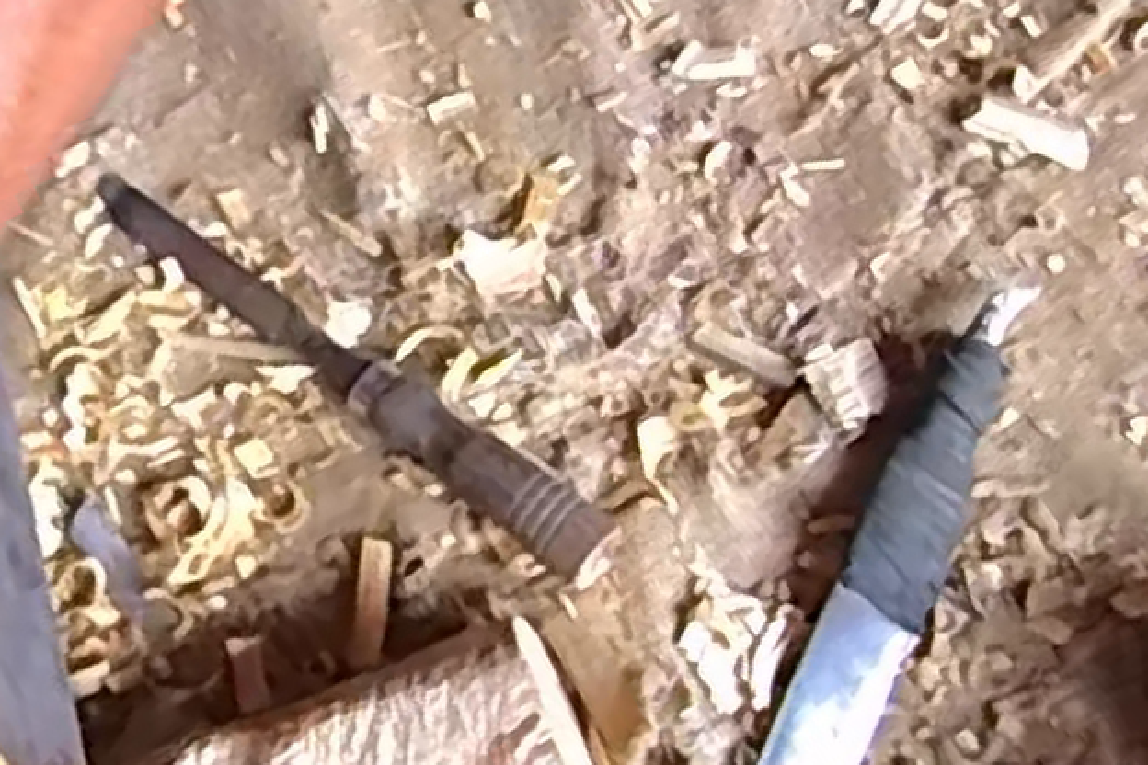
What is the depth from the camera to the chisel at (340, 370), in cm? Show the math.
Opposite edges: (104, 177), (596, 557)
Real span parallel to the image plane ≈ 23.0 cm
Span in pixels = sqrt((596 - 104)^2 + (557 - 177)^2) = 622 px
Focal length ≈ 1360 px
Depth = focal length * real span / span in pixels = 1360 * 23.0 / 622 = 50.3 cm
